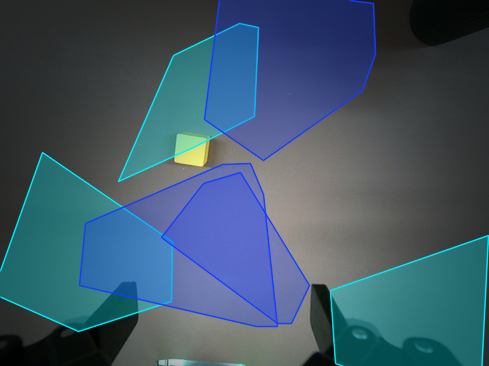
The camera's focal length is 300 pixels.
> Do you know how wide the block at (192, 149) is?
5.6 centimetres
